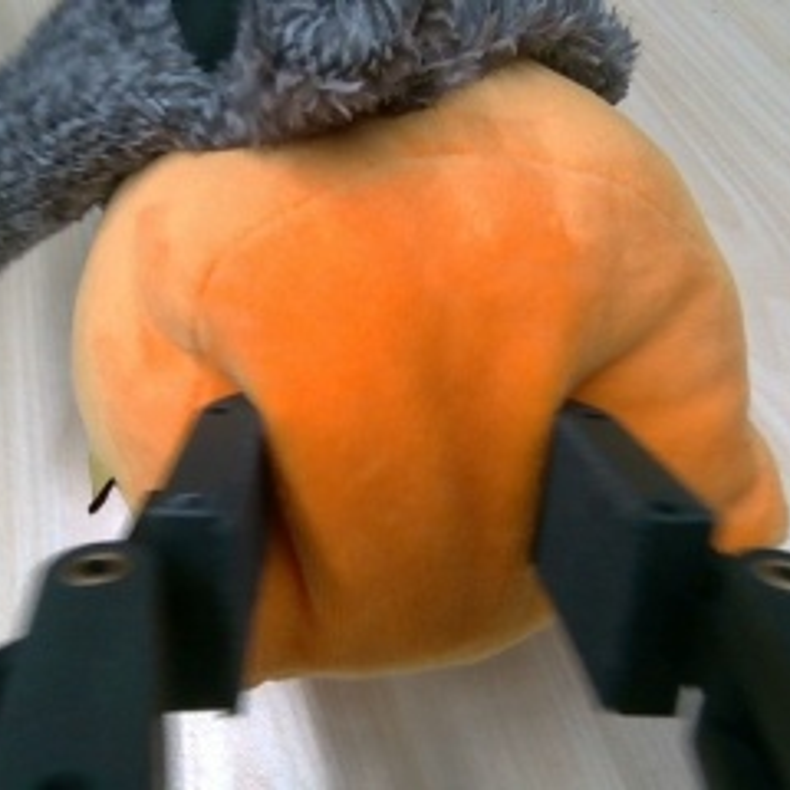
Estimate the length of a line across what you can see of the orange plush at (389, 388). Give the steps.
Real span ≈ 8.9 cm
Opposite edges: (109, 463), (736, 297)
Apparent span = sqrt((736 - 109)^2 + (463 - 297)^2) = 649 px
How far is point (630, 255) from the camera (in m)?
0.09
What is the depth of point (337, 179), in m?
0.09
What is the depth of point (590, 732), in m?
0.16
